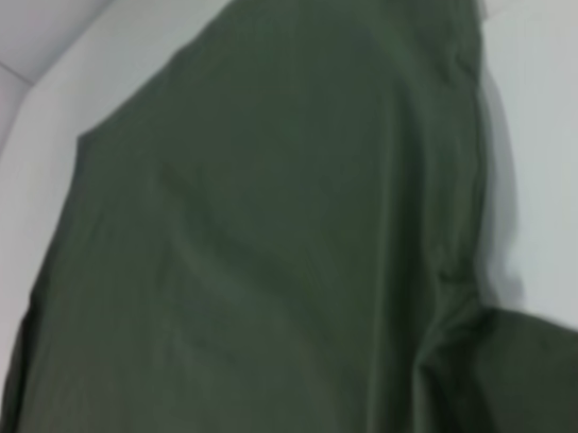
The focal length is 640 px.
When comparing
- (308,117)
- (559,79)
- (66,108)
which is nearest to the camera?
(559,79)

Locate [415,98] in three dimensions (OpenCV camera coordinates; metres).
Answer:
(0.073, -0.068, 0.367)

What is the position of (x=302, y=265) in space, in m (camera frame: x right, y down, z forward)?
(0.008, 0.029, 0.374)

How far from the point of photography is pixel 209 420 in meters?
0.372

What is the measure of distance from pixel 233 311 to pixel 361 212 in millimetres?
108

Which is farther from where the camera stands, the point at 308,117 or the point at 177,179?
the point at 177,179

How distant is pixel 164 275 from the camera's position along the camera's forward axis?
49.3 cm

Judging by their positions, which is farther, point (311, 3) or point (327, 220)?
point (311, 3)

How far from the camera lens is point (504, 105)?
0.319 metres

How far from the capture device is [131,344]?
1.585 ft

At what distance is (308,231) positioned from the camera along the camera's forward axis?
38.4 centimetres

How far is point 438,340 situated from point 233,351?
0.149 m

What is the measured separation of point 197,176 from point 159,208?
4.9 centimetres

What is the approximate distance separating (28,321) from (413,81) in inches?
18.57

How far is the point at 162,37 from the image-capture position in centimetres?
78.6

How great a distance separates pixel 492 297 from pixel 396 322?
46 millimetres

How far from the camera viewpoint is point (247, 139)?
0.497m

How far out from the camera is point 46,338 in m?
0.611

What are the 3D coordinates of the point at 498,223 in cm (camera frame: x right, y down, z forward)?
(9.4, 0.3, 28.7)

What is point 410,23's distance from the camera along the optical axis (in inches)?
16.00

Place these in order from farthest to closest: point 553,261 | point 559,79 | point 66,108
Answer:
point 66,108, point 559,79, point 553,261

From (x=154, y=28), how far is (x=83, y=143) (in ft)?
0.563

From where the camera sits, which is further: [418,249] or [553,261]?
[418,249]
